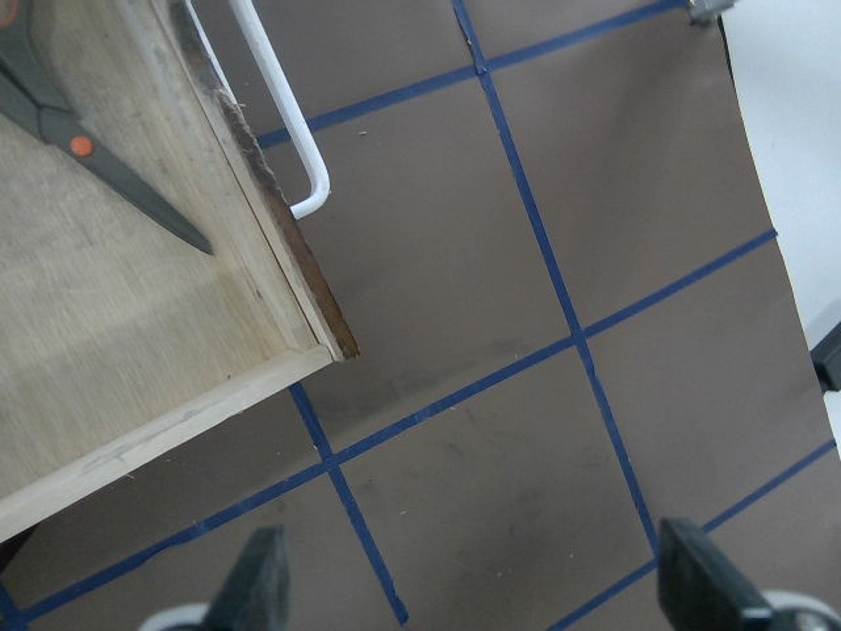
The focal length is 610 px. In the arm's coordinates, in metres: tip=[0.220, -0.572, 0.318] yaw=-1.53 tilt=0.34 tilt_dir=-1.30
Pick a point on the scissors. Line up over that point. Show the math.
Scissors: at (33, 101)
Where the gripper would land: (305, 385)
Gap right in the image ≈ -0.143 m
Gap up in the image ≈ 0.164 m
Image right, in the arm's axes = (cos(yaw), sin(yaw)) = (cos(-1.53), sin(-1.53)) = (0.041, -0.999)
Image up, in the arm's axes = (-sin(yaw), cos(yaw)) = (0.999, 0.041)
Move = gap right × image right + gap up × image up = -0.143 × (0.041, -0.999) + 0.164 × (0.999, 0.041) = (0.158, 0.150) m
New position = tip + move = (0.220, -0.572) + (0.158, 0.150) = (0.378, -0.422) m
Length of the move = √(0.158² + 0.150²) = 0.218 m
Already lined up (within 0.02 m)? 0.218 ≥ 0.02, so no
